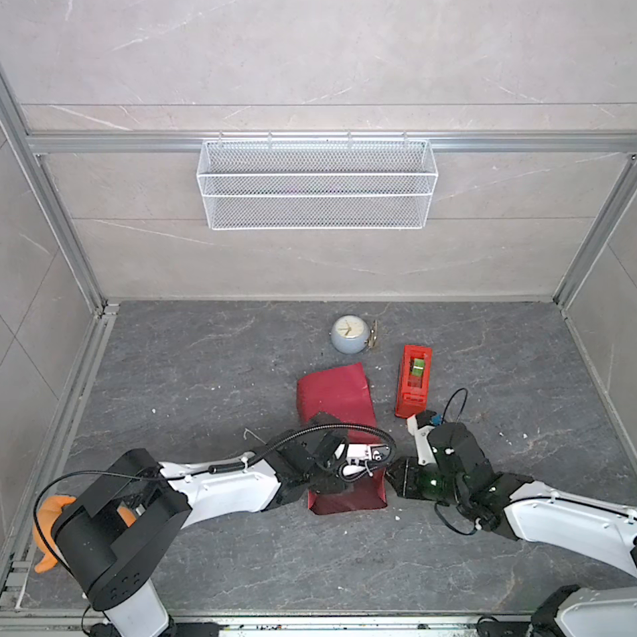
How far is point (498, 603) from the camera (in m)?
0.798
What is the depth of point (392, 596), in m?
0.805
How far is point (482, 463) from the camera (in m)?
0.698
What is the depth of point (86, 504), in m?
0.482
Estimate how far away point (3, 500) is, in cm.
89.7
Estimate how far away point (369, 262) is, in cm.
118.3
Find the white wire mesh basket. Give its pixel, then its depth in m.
(234, 192), 0.952 m
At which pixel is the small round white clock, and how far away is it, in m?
(349, 333), 1.108 m
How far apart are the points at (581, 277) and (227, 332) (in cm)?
86.8
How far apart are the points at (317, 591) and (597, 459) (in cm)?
60.2
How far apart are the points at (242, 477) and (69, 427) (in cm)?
60.7
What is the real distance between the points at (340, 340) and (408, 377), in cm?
18.8
